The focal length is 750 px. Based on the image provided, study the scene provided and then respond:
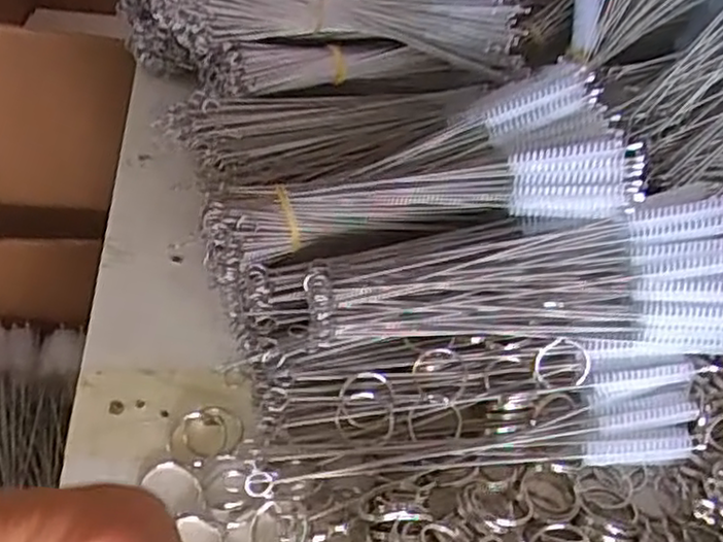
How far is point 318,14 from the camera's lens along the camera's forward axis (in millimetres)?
456

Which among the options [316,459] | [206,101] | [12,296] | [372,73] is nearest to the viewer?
[316,459]

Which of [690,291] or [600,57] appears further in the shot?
[600,57]

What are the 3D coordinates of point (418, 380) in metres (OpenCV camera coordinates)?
(0.026, 0.049, 0.338)

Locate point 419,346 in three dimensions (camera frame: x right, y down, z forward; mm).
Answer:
(27, 35, 345)

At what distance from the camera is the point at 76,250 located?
75.4cm

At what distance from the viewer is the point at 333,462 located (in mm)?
307

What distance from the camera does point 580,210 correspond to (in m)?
0.342

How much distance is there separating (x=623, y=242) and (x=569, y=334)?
4.8 centimetres

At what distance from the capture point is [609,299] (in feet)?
1.114

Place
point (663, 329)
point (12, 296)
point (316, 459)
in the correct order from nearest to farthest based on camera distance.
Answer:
point (316, 459) < point (663, 329) < point (12, 296)

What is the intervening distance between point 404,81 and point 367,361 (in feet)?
0.724

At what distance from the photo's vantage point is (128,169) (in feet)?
1.335

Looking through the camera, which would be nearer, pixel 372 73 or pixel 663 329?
pixel 663 329

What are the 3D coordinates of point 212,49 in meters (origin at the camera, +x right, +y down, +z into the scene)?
(-0.086, -0.127, 0.433)

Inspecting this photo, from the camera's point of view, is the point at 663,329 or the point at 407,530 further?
the point at 663,329

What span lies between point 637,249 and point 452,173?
0.298 ft

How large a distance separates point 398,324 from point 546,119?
0.123 m

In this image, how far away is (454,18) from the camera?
470mm

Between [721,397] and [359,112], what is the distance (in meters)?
0.245

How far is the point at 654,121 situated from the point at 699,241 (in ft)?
0.487

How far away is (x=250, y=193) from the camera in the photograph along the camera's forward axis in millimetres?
375

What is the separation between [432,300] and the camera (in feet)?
1.138
